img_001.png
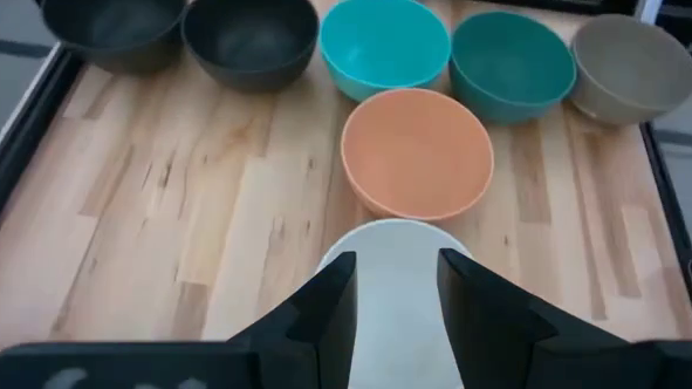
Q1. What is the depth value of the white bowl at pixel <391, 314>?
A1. Estimated at 36.3 centimeters.

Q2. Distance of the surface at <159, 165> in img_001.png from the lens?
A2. Close to 42.7 centimeters.

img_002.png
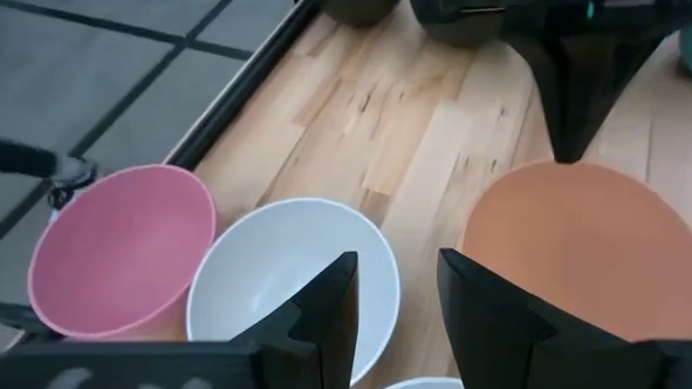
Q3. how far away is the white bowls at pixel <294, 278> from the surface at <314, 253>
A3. My estimate is 2.8 centimeters.

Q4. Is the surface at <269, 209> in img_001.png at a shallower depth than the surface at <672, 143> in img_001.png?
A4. yes

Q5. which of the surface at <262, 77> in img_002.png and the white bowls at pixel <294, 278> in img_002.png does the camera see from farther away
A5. The surface at <262, 77> in img_002.png is the more distant one.

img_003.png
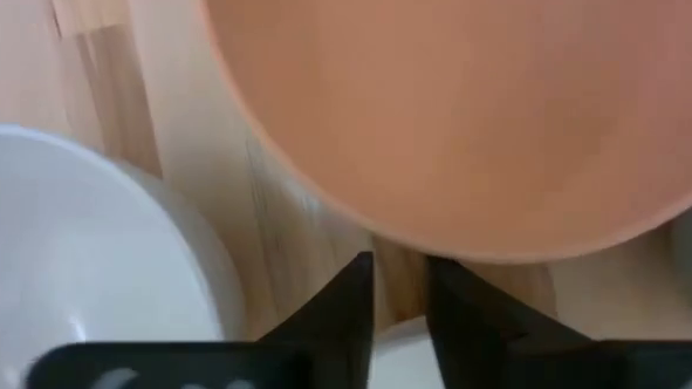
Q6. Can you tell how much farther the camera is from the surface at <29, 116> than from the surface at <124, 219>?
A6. About 3.6 centimeters.

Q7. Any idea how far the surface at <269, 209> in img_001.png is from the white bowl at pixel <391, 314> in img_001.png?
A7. Straight line: 16.7 centimeters.

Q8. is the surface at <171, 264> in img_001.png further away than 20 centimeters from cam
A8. yes

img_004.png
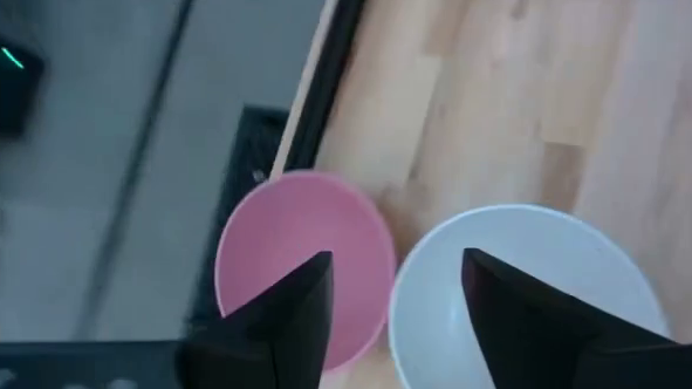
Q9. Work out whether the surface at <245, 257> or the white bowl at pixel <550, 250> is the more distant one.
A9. the surface at <245, 257>

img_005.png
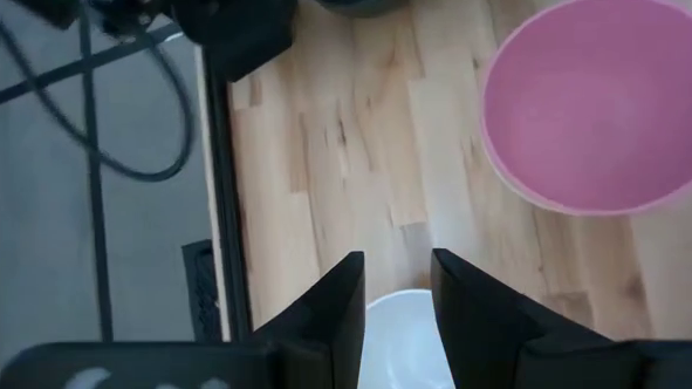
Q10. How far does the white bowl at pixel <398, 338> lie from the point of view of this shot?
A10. The camera is 36.3 centimeters from the white bowl at pixel <398, 338>.

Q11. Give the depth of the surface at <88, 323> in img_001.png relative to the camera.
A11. Depth: 35.0 centimeters.

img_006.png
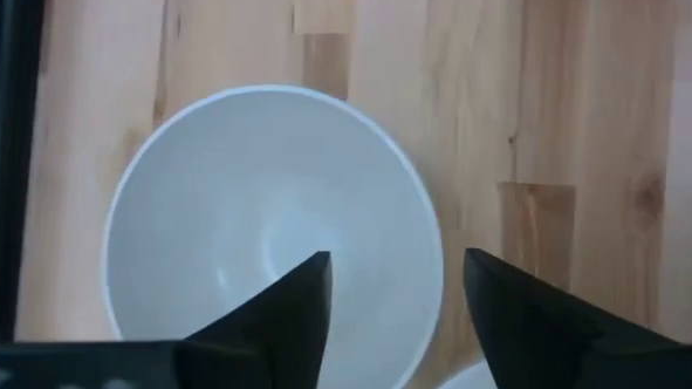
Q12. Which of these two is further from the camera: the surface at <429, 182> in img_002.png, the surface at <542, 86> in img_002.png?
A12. It's the surface at <429, 182> in img_002.png.

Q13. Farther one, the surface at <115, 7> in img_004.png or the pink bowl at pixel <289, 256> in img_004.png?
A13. It would be the surface at <115, 7> in img_004.png.

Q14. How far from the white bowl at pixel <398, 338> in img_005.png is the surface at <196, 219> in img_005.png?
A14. That's roughly 139.3 centimeters.

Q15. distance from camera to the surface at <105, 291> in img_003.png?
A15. Somewhere near 17.8 centimeters.

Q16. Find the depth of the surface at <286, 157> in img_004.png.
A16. It's roughly 36.9 centimeters from the lens.

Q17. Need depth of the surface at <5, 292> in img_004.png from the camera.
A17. Its depth is about 201.4 centimeters.

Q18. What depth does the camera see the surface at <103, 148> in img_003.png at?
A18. Around 19.4 centimeters.

